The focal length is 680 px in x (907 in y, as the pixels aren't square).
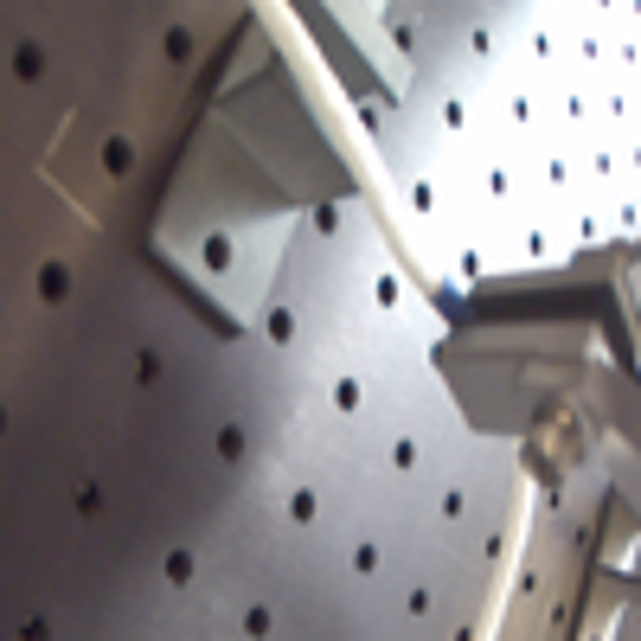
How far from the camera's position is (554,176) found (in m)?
0.234

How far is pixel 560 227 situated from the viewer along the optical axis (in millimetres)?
228

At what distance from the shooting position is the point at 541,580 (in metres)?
0.224

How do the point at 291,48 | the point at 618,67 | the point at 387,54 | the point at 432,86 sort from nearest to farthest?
the point at 291,48
the point at 387,54
the point at 432,86
the point at 618,67

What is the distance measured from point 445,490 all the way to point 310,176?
8.6 centimetres

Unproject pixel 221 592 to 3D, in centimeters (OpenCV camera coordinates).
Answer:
(-2.3, 4.7, 14.9)

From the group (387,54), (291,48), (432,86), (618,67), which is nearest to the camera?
(291,48)

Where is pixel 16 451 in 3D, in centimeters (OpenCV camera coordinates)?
(-6.0, 1.9, 12.2)

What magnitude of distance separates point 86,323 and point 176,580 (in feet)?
0.160

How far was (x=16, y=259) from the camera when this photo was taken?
0.122 meters

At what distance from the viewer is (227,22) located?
150mm

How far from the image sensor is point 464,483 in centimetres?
19.8

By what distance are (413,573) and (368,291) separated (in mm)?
62

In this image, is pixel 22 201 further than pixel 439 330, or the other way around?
pixel 439 330

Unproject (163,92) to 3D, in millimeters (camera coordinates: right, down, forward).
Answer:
(-34, -37, 141)

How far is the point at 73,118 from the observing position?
0.129m

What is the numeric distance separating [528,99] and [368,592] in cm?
13.3

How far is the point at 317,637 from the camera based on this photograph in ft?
0.543

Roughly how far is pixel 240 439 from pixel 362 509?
0.127 ft

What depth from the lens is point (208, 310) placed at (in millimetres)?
148

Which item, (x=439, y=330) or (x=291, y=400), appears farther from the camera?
(x=439, y=330)

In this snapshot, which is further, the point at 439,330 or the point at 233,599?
the point at 439,330

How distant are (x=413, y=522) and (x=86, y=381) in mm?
97
